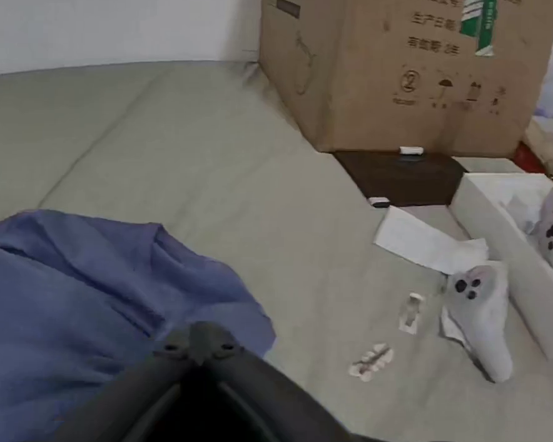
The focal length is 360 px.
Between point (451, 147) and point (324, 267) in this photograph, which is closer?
point (324, 267)

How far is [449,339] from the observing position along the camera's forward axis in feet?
1.115

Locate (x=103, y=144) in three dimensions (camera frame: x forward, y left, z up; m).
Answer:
(0.537, 0.288, 0.127)

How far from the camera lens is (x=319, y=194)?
511 mm

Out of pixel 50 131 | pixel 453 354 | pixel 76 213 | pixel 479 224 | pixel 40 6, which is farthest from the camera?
pixel 40 6

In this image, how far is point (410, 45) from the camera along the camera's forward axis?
52.2 centimetres

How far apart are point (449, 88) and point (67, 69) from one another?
102.5cm

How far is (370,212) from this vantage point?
491 millimetres

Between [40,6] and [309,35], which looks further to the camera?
[40,6]

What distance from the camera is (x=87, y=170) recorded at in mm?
474

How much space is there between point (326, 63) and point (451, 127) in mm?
286

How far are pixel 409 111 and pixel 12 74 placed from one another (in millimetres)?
1114

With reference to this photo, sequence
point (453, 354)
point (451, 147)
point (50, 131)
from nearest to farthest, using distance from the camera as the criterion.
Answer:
point (453, 354) → point (50, 131) → point (451, 147)

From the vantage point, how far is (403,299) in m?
0.377

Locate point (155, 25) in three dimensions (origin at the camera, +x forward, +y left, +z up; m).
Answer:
(0.915, 0.345, 0.590)

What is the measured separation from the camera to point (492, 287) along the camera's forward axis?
0.346 metres

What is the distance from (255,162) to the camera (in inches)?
21.80

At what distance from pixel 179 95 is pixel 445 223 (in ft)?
1.999

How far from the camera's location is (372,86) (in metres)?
0.559

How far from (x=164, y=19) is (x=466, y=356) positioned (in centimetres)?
107.9

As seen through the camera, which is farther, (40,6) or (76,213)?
(40,6)

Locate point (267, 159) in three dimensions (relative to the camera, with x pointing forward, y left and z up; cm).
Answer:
(56.6, 1.3, 9.8)

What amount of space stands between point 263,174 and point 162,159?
158mm
